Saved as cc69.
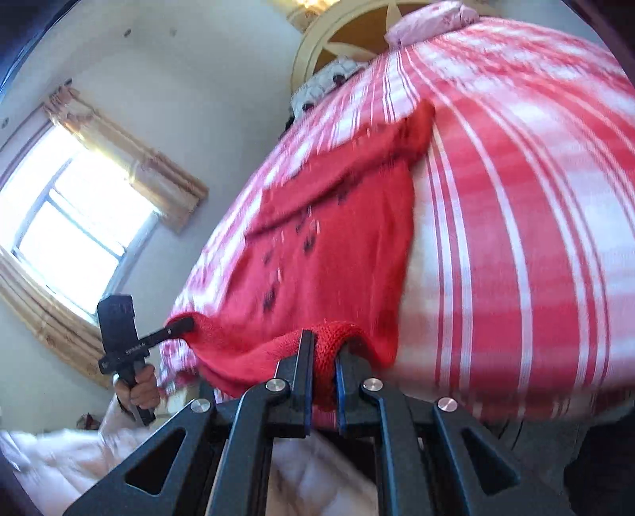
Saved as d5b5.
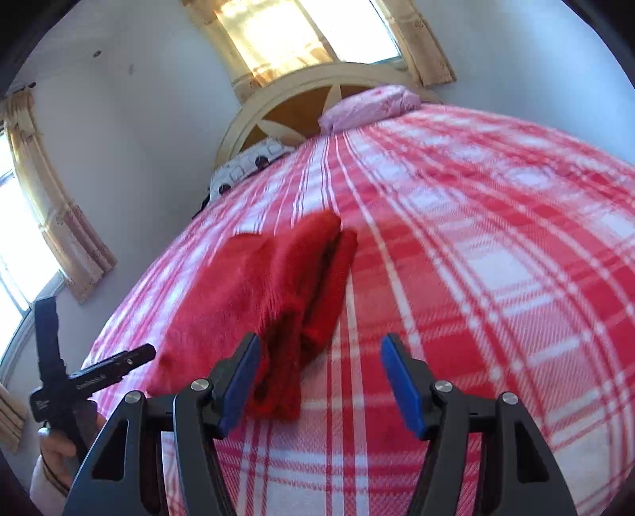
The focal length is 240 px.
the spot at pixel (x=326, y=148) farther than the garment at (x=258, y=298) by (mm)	755
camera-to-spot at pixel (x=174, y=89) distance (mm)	1346
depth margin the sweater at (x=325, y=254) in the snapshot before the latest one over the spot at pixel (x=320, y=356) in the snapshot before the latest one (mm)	171
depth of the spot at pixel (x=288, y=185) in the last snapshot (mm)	686
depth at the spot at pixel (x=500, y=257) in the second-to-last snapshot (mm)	132
